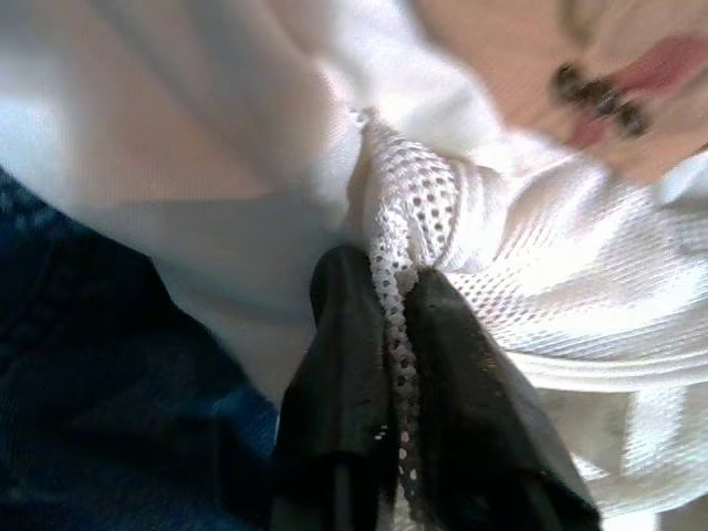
lens-to-point (388, 482) distance: 6 centimetres
depth of point (410, 417): 7 centimetres
depth reading for point (482, 375): 6 centimetres
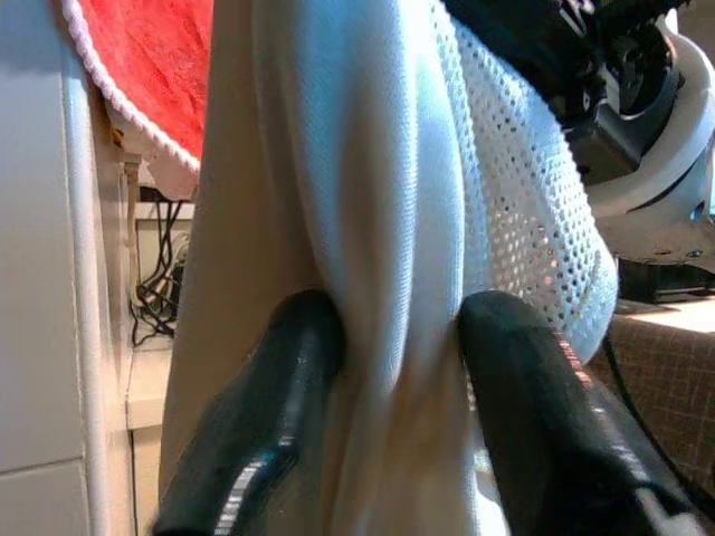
lens-to-point (599, 118) distance: 13 centimetres
depth of point (255, 265): 11 centimetres
depth reading for point (97, 446): 29 centimetres
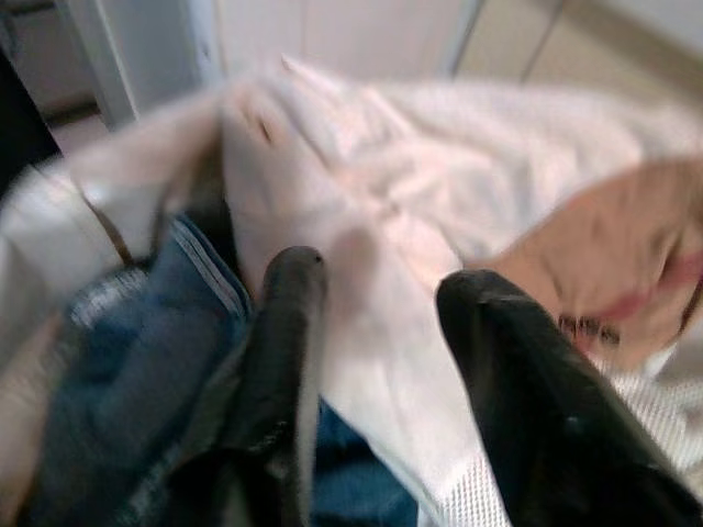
lens-to-point (270, 367) distance: 6 centimetres
depth of point (240, 40): 20 centimetres
depth reading for point (59, 325): 17 centimetres
